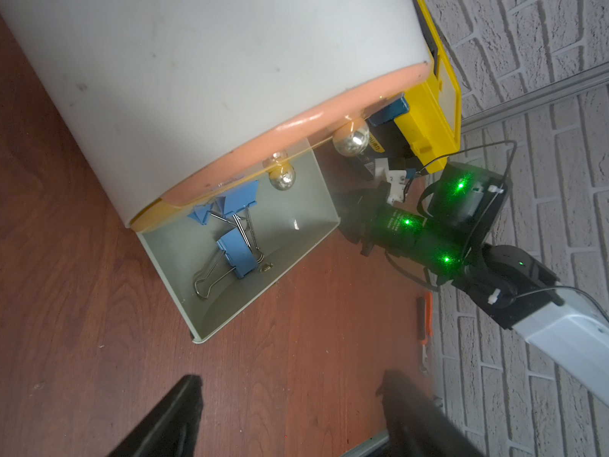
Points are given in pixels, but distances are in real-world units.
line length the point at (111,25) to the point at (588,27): 79.5 centimetres
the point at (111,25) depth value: 8.8 centimetres
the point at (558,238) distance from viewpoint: 60.9 centimetres
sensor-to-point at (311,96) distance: 9.6 centimetres
